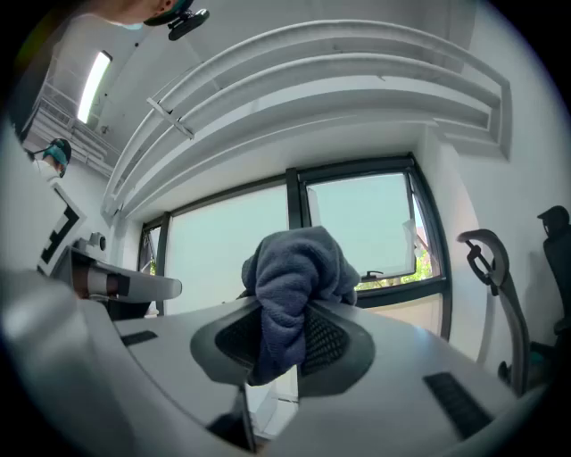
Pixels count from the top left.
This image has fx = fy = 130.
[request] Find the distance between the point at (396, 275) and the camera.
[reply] 82.6 centimetres.
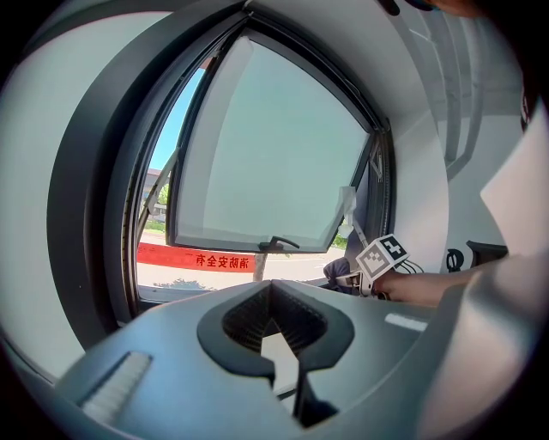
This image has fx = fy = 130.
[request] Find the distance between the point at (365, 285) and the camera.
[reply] 23.1 centimetres.
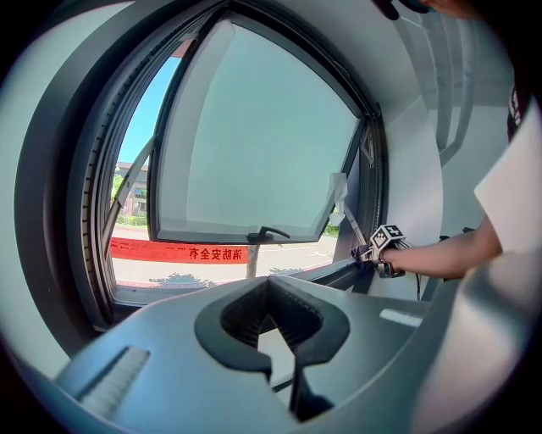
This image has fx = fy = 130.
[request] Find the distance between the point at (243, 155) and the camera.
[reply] 38.8 centimetres.
